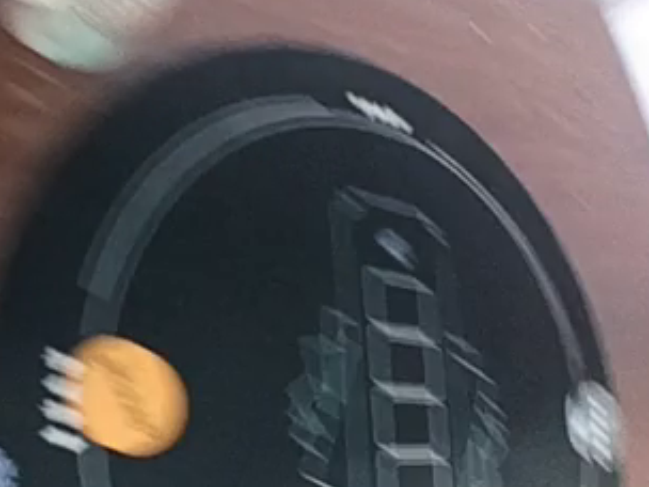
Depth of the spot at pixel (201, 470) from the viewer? It's roughly 311 mm from the lens.
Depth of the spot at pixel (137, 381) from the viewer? It's roughly 305 mm from the lens.
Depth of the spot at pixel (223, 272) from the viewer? It's roughly 356 mm from the lens.
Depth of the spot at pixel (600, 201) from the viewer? It's roughly 657 mm from the lens.
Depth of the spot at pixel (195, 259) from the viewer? It's roughly 348 mm from the lens.
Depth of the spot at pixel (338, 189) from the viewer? It's roughly 427 mm from the lens.
